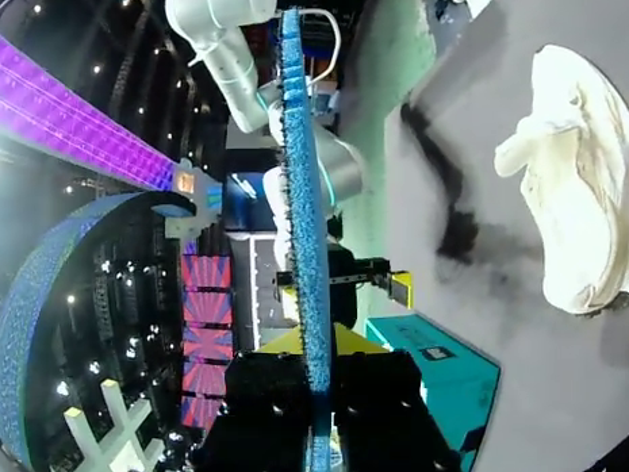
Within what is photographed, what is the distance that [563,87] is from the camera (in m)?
0.163

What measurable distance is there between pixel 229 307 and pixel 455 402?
6756 millimetres

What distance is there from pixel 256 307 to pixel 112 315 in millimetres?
3362

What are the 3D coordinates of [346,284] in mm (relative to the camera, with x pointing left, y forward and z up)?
(-36, 322, -56)

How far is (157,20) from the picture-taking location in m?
4.244

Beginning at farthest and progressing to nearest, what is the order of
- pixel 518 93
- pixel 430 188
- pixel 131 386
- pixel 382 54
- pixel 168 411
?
pixel 168 411 → pixel 131 386 → pixel 382 54 → pixel 430 188 → pixel 518 93

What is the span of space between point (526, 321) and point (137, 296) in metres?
6.512

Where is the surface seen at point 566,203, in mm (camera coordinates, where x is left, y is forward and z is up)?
(-247, 200, 29)

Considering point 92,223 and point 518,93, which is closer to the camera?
point 518,93

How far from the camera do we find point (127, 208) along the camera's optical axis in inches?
175.89

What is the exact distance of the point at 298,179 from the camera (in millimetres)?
70

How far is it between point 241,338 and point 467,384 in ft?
22.596

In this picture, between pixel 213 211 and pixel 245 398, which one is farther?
pixel 213 211

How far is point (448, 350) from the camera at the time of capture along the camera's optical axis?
0.460 metres

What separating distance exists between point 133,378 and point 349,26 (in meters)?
8.007

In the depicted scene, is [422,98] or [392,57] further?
[392,57]

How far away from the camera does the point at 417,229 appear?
713 millimetres

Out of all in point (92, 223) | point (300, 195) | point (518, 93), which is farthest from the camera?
point (92, 223)

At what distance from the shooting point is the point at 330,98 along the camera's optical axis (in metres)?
5.176

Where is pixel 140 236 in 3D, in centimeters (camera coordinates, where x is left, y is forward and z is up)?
(375.7, 534.2, -4.6)

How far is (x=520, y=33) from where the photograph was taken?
10.22 inches

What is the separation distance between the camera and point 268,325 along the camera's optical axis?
6.583m

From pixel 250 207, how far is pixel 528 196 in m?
6.681
